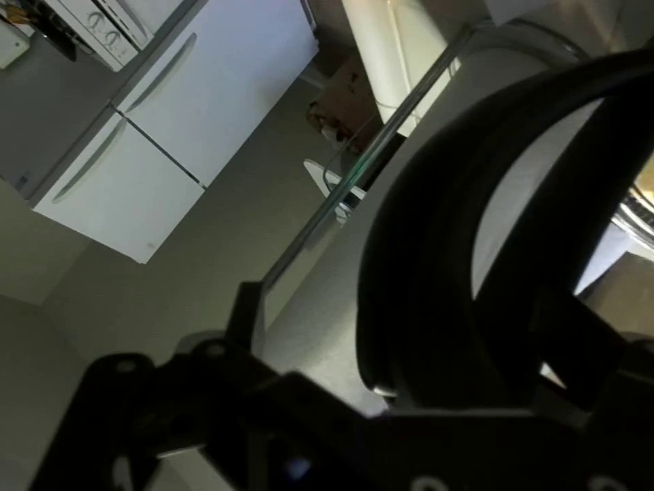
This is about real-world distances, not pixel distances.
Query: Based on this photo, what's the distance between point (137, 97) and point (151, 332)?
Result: 4.1 ft
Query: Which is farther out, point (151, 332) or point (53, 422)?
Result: Point (151, 332)
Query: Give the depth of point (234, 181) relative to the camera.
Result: 8.6 ft
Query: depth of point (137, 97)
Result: 6.0 ft
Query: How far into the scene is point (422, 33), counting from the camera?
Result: 1.3 ft
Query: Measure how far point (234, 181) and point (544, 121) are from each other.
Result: 8.3 ft
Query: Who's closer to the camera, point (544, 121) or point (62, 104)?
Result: Point (544, 121)
